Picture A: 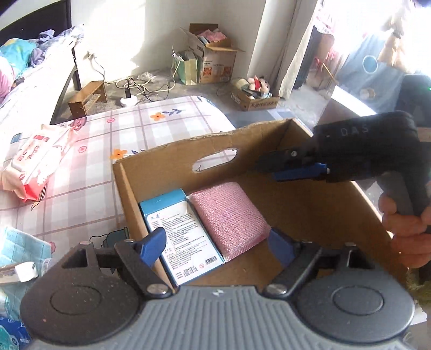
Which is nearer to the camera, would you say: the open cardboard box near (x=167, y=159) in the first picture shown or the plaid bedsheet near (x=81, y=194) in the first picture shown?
The open cardboard box
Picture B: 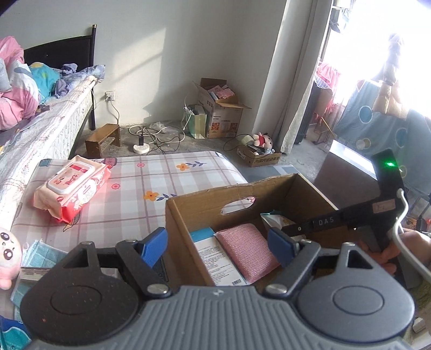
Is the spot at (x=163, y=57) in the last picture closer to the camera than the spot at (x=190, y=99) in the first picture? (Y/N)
N
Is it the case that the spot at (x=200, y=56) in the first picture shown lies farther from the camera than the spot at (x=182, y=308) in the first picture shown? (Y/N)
Y
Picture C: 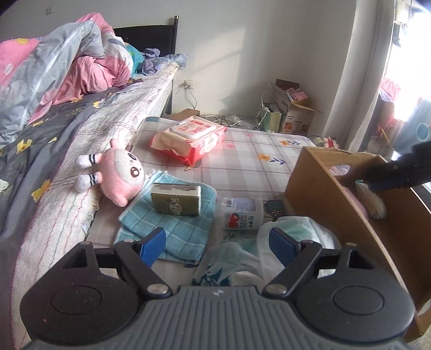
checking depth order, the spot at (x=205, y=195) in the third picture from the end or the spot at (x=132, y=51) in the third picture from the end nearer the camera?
The spot at (x=205, y=195) in the third picture from the end
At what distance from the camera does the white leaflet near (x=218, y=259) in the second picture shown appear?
About 32.4 cm
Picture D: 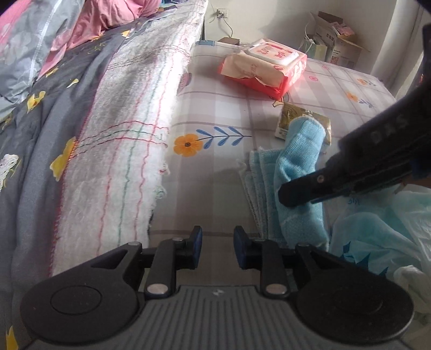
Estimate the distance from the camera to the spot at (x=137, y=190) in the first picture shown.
About 25.5 cm
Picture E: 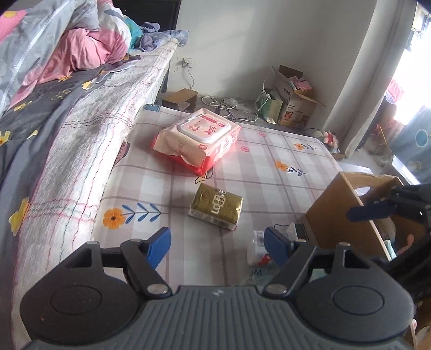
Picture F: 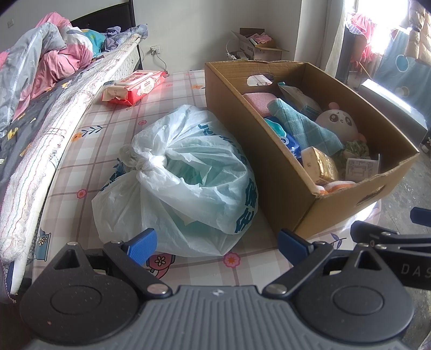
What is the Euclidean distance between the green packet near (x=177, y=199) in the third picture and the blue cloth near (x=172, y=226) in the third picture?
About 4.6 cm
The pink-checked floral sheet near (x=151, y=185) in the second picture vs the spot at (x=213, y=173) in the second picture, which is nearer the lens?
The pink-checked floral sheet near (x=151, y=185) in the second picture
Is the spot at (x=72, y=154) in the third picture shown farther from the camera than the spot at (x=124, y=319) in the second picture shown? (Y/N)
Y
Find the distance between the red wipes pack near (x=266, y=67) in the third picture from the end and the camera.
About 27.6 cm
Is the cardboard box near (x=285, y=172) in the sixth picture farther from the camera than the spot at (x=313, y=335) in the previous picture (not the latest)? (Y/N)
Y
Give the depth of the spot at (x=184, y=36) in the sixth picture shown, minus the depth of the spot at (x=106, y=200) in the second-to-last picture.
128.8 cm
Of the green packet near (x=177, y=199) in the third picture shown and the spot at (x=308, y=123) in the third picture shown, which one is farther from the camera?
The spot at (x=308, y=123) in the third picture shown
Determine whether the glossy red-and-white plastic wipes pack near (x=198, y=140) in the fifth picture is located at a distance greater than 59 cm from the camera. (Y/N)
N
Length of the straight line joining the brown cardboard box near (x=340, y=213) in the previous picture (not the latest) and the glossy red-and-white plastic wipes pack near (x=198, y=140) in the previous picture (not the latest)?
About 27.9 cm
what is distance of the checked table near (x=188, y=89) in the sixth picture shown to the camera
About 55.0 cm
